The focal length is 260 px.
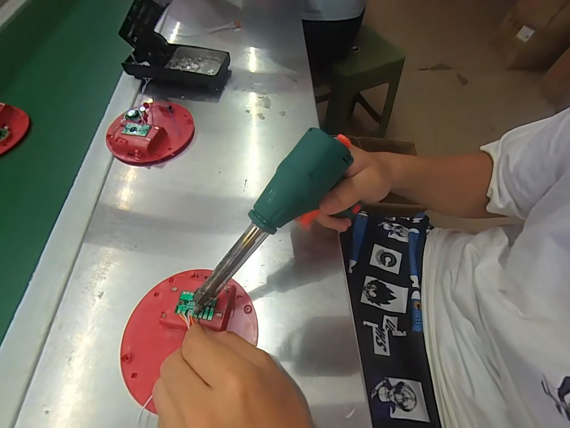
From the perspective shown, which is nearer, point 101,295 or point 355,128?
point 101,295

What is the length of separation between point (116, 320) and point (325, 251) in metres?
0.243

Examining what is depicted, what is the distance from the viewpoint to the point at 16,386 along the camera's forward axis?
0.231 metres

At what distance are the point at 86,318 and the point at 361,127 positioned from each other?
65.41 inches

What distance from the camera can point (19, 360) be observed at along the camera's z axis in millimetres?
236

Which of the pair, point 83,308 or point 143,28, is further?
point 143,28

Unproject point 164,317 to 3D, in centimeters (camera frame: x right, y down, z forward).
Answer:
(-11.1, 9.5, 23.7)

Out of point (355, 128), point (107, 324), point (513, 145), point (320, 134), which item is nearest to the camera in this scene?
point (320, 134)

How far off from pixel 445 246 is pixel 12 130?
0.686m

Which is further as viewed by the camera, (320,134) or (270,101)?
(270,101)

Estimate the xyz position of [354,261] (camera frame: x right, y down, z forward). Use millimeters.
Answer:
(112, 77, 418)

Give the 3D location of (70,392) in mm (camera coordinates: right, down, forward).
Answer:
(-188, 157, 226)

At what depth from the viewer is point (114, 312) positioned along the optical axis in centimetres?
25.8

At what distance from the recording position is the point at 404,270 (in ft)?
1.336

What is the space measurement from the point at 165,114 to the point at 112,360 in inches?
13.37

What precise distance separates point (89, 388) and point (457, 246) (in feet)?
1.549

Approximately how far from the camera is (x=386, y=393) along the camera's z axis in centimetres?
32.1

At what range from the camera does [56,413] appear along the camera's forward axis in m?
0.219

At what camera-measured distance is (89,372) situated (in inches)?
9.19

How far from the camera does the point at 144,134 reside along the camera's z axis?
35.7cm

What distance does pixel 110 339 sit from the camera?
0.806ft

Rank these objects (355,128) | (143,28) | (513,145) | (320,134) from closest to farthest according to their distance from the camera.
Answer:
(320,134) → (513,145) → (143,28) → (355,128)

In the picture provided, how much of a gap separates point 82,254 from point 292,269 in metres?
0.249
